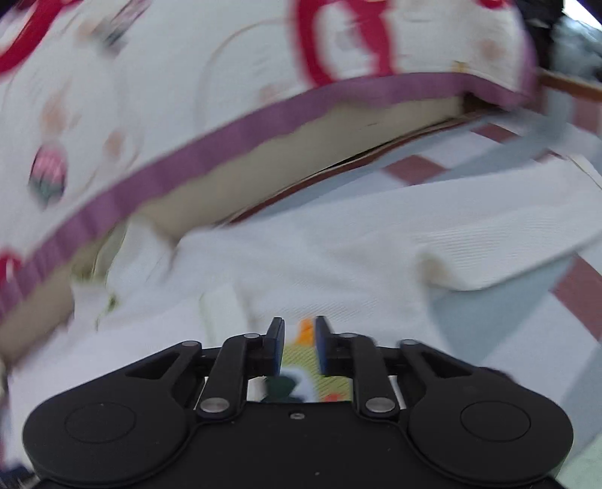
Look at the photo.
- measured depth of the surface at (383, 79): 10.5 inches
- the surface at (313, 178) camera distance: 14.8 inches
- closer to camera (the surface at (221, 103) vs the surface at (418, 322)): the surface at (418, 322)
- the surface at (418, 322) distance from the surface at (221, 103): 11.9 inches
- camera-to-surface at (148, 129) distance: 10.5 inches
- camera-to-surface at (91, 148) distance: 9.8 inches
- distance camera to the surface at (478, 328): 6.5 inches
- direct distance the surface at (313, 178)–the surface at (91, 148): 11.7 inches
